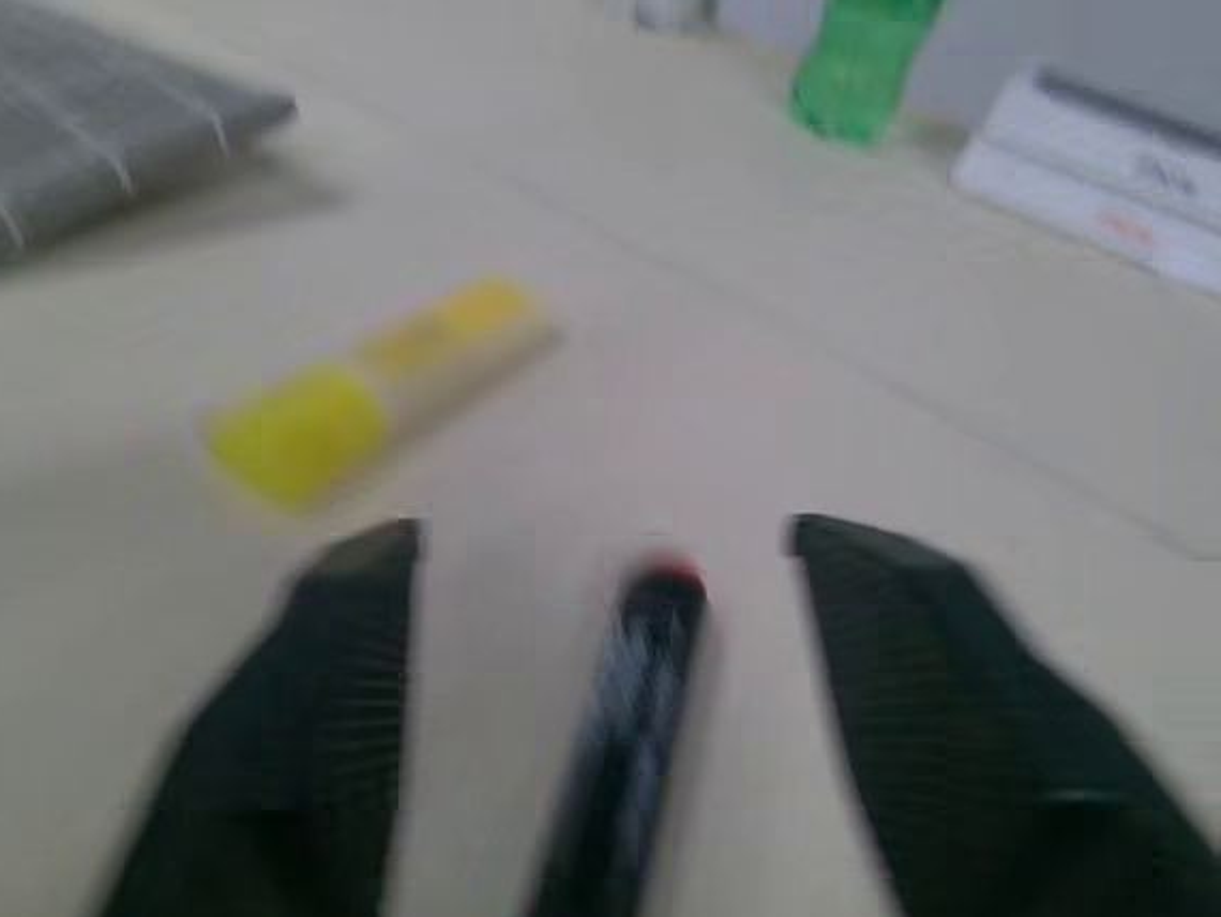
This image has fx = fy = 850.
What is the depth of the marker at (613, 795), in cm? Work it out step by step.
Actual span ≈ 1.7 cm
Opposite edges: (566, 781), (660, 809)
Span in the image = sqrt((660 - 566)^2 + (809 - 781)^2) = 98 px
Depth = focal length * actual span / span in the image = 850 * 1.7 / 98 = 14.7 cm
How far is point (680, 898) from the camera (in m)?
0.14
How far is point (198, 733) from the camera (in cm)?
6.6
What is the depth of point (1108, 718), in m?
0.06
